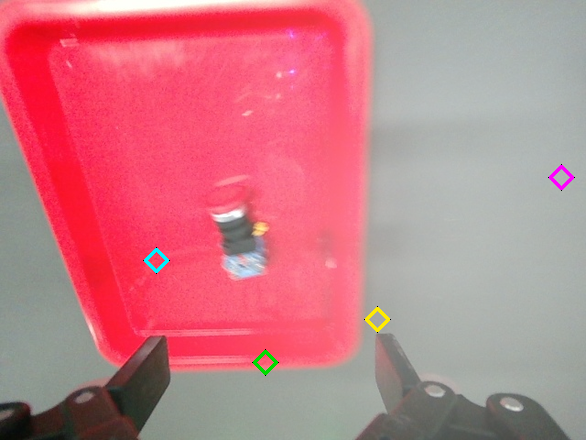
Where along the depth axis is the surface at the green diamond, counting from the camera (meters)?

The depth is 0.37 m.

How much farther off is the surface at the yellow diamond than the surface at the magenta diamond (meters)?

Around 0.07 m deeper.

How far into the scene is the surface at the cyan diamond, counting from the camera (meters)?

It's 0.35 m away.

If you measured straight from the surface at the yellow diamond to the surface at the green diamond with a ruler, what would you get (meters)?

Straight line: 0.13 m.

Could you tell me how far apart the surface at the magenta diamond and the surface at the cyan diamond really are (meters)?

0.39 m

